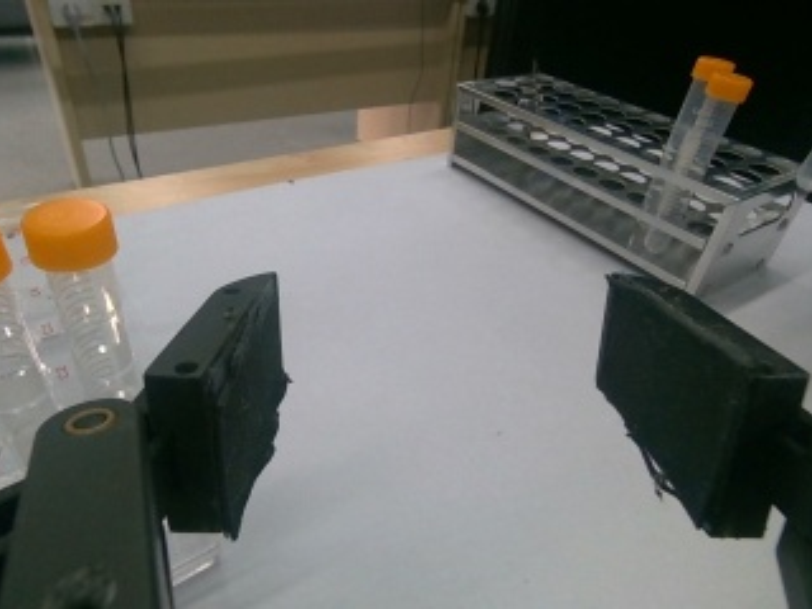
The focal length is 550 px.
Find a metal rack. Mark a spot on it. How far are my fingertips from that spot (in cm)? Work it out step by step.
Where the fingertips would meet: pixel (434, 314), depth ≈ 11.2 cm
Metal rack: pixel (562, 145), depth ≈ 42.6 cm
Ahead = object depth - fingertip depth = 42.6 - 11.2 = 31.4 cm
Right of the fingertips ≈ 12.7 cm
Down from the fingertips ≈ -12.5 cm
Distance = √(ahead² + right² + down²) = √(31.4² + 12.7² + (-12.5)²) = 36.1 cm
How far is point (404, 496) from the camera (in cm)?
22.1
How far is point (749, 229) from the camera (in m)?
0.347
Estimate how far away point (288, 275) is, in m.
0.344
